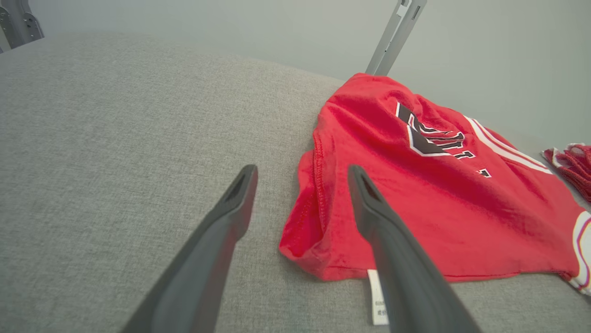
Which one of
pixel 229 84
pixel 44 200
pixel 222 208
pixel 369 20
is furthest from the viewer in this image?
pixel 369 20

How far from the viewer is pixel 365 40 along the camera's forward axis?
653 millimetres

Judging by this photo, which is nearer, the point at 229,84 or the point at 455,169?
the point at 455,169

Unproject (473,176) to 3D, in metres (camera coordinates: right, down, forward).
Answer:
(0.171, 0.017, 0.212)

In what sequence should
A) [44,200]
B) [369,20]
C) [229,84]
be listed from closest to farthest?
[44,200]
[229,84]
[369,20]

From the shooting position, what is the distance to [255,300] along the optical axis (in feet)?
0.422

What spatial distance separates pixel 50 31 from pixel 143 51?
23.74 inches

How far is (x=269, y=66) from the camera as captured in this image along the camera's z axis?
0.361m

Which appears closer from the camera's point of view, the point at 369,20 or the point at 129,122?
the point at 129,122

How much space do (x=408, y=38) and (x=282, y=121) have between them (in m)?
0.628

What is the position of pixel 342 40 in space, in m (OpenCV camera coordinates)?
(0.139, -0.346, 0.652)

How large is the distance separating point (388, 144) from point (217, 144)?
0.168 meters

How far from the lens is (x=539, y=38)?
0.632 meters

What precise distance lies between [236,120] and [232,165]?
0.062 meters

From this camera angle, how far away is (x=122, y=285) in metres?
0.116

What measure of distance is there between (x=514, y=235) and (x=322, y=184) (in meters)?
0.202

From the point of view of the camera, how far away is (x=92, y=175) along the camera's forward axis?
0.497 ft

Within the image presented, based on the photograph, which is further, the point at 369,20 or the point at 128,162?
the point at 369,20

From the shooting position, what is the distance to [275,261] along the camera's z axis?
0.145 meters

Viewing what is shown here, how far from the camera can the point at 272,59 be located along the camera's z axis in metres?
0.678

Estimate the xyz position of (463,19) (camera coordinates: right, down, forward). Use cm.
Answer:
(48.0, -39.9, 61.8)

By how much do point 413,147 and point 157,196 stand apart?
0.225m

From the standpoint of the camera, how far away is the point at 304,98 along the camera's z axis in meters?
0.297
